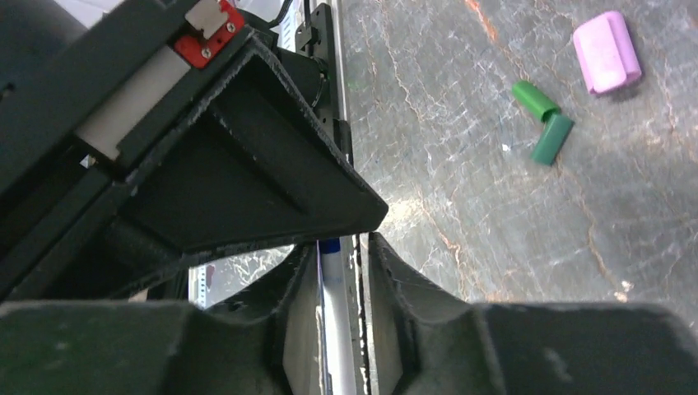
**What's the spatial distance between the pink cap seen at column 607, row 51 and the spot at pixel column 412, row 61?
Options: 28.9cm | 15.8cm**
15.8cm

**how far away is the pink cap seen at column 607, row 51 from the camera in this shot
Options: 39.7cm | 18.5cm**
18.5cm

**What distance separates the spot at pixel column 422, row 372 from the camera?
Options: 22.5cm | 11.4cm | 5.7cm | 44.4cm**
5.7cm

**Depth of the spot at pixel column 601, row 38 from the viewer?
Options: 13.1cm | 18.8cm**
18.8cm

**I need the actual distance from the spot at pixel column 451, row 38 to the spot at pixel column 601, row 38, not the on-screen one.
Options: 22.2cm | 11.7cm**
11.7cm

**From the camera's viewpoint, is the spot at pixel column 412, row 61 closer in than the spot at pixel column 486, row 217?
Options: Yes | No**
No

